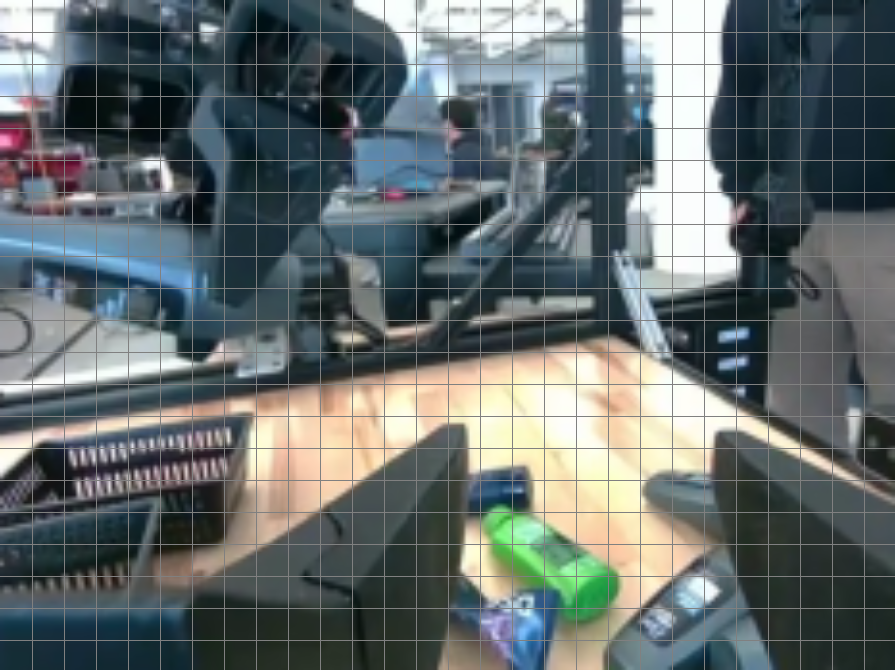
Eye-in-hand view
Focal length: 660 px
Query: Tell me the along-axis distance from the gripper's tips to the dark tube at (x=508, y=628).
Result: Roughly 6.3 inches.
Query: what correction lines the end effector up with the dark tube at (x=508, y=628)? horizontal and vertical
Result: 0.9 inches to the left and 7.5 inches down to line up with the dark tube at (x=508, y=628).
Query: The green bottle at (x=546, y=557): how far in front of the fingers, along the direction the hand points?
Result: Approx. 8.3 inches.
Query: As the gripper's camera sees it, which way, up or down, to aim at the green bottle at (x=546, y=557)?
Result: Move down in the image.
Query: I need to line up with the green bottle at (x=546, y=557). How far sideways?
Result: Roughly 0.1 inches to the left.
